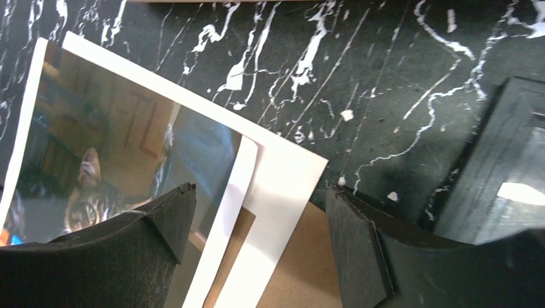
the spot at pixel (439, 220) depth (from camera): 12.3 centimeters.
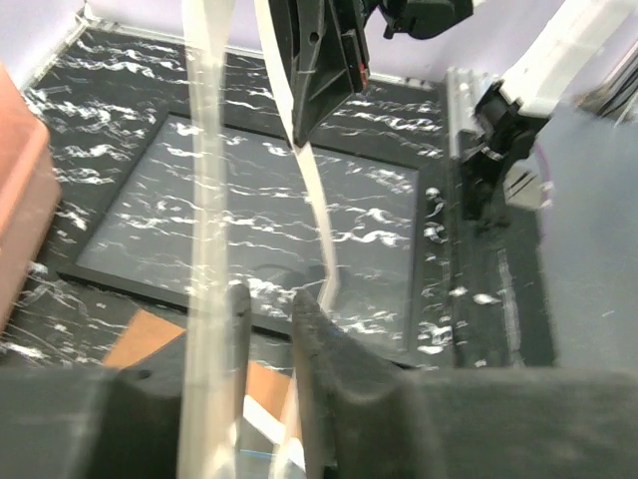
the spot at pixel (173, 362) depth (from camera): 8.0 centimeters.
